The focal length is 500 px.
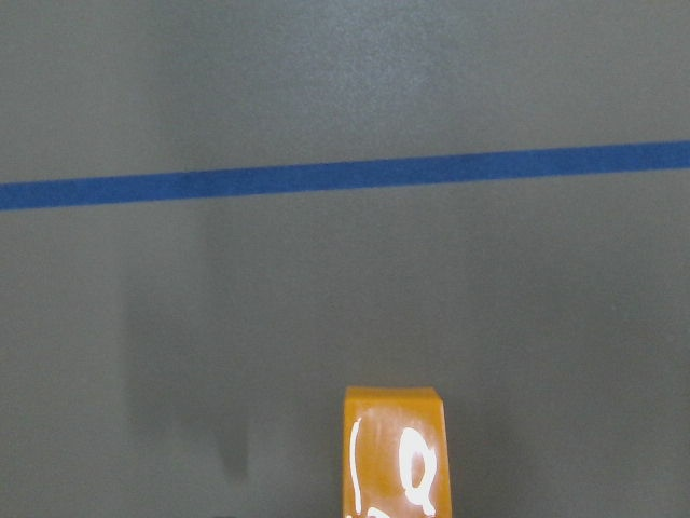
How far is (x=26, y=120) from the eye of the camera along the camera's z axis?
0.182 m

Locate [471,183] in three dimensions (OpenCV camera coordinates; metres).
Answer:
(0.044, -0.026, 0.177)

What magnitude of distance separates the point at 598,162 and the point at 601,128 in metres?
0.012

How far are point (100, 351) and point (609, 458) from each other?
0.182 metres

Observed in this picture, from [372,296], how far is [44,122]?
0.135 m

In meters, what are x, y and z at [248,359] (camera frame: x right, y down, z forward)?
(-0.034, 0.036, 0.176)

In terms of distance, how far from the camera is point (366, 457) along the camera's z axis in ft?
0.475

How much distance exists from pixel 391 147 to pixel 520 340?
0.082 metres

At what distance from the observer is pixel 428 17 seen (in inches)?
7.10

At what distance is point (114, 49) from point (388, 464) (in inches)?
6.76

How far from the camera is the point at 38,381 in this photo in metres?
0.177

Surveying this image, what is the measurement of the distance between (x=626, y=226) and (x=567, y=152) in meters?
0.033

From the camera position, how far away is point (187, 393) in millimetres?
176

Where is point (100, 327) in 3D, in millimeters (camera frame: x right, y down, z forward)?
(-88, 25, 178)

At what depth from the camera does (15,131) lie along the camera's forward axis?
0.182m

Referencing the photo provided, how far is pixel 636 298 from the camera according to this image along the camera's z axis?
174mm

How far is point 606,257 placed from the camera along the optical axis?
0.175m

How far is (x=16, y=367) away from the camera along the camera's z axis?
0.178 meters
